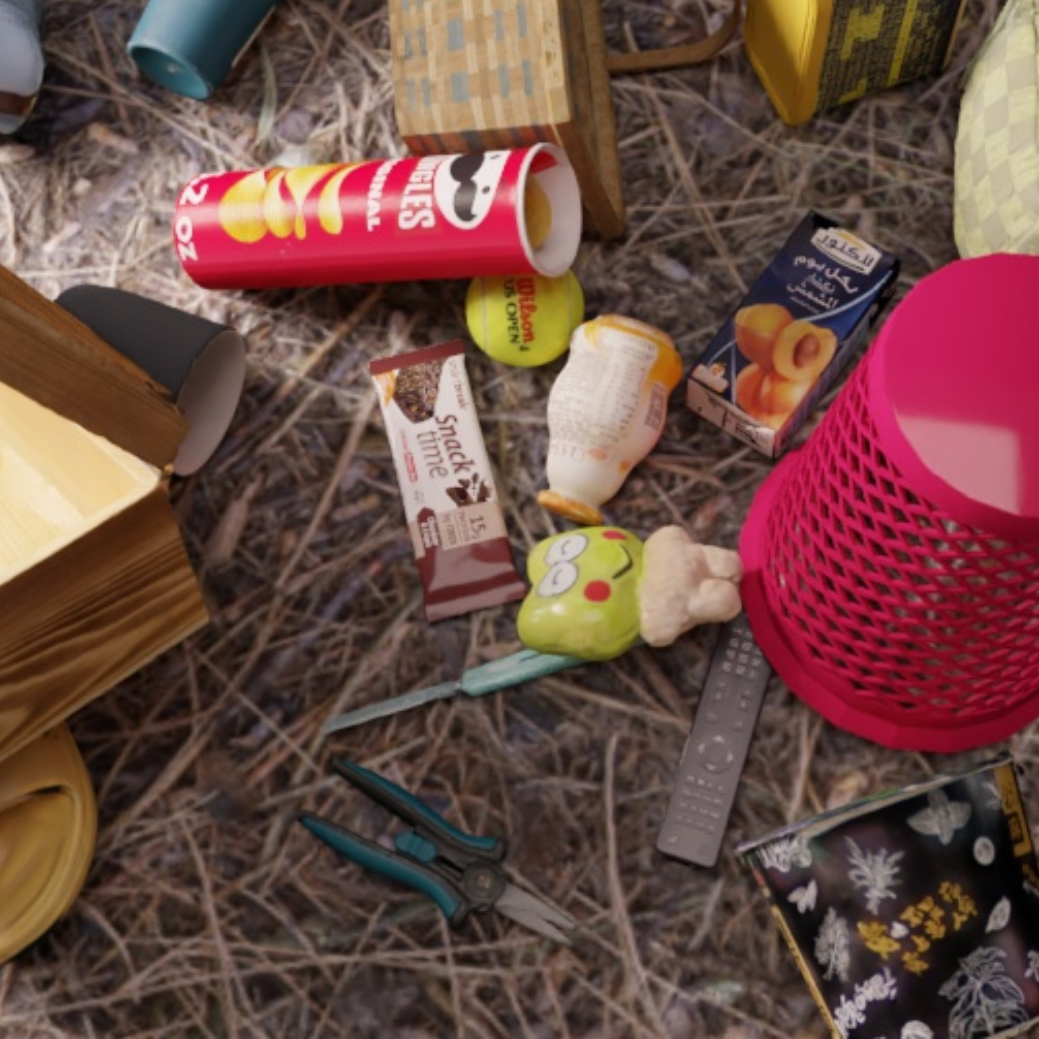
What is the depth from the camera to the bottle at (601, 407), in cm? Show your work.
Opposite edges: (643, 321), (563, 519)
True size across the line of sight ≈ 11.4 cm
Apparent size = √((643 - 563)² + (519 - 321)²) = 214 px
Focal length ≈ 1900 px
Distance = focal length × true size / apparent size = 1900 × 11.4 / 214 = 101.2 cm
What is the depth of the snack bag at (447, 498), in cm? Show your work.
Opposite edges: (411, 350), (477, 610)
True size across the line of sight ≈ 14.6 cm
Apparent size = √((477 - 411)² + (610 - 350)²) = 268 px
Distance = focal length × true size / apparent size = 1900 × 14.6 / 268 = 103.5 cm
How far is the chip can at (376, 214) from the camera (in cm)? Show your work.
Opposite edges: (173, 225), (582, 207)
True size across the line of sight ≈ 22.3 cm
Apparent size = √((582 - 173)² + (225 - 207)²) = 409 px
Distance = focal length × true size / apparent size = 1900 × 22.3 / 409 = 103.6 cm
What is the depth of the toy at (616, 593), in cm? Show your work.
Opposite edges: (518, 609), (741, 606)
True size across the line of sight ≈ 11.4 cm
Apparent size = √((741 - 518)² + (609 - 606)²) = 223 px
Distance = focal length × true size / apparent size = 1900 × 11.4 / 223 = 97.1 cm
